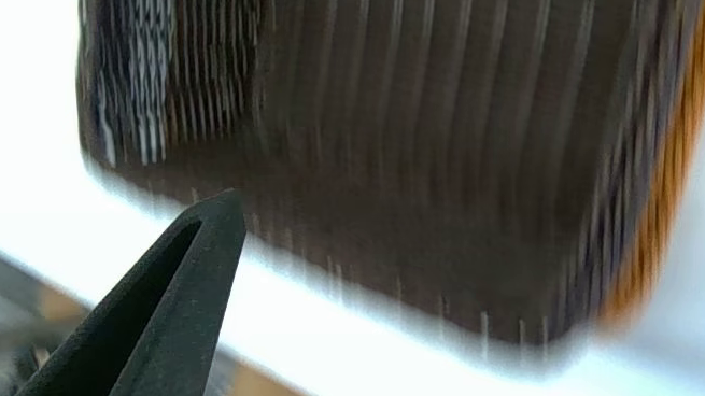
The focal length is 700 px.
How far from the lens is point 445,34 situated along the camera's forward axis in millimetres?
423

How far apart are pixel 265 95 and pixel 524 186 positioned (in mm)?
196

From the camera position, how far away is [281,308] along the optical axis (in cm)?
54.7

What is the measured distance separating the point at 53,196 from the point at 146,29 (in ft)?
1.186

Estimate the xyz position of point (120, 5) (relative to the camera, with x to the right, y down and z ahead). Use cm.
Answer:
(-13.0, -10.9, 42.4)

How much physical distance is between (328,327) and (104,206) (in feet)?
0.933

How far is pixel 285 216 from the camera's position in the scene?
39.6 cm

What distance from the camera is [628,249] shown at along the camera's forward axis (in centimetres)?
28.2

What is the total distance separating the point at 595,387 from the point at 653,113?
0.631 feet

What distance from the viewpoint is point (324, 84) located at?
1.542 ft

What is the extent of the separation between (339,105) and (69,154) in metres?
0.365

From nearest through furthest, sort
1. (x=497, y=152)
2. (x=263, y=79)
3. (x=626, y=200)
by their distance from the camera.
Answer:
(x=626, y=200) < (x=497, y=152) < (x=263, y=79)

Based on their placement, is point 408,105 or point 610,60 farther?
point 408,105

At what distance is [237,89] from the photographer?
0.488 m

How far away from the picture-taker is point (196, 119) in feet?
1.545

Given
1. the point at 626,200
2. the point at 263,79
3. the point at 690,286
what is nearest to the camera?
the point at 626,200

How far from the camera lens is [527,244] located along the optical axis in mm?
366

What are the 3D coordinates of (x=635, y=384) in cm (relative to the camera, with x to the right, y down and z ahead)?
(16.2, 10.7, 37.5)

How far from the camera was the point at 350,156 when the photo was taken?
1.499ft

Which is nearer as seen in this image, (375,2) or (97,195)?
(375,2)

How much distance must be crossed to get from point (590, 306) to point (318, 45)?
0.868 feet

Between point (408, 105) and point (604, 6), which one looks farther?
point (408, 105)

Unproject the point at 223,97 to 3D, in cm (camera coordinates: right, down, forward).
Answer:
(-8.3, -6.6, 48.1)
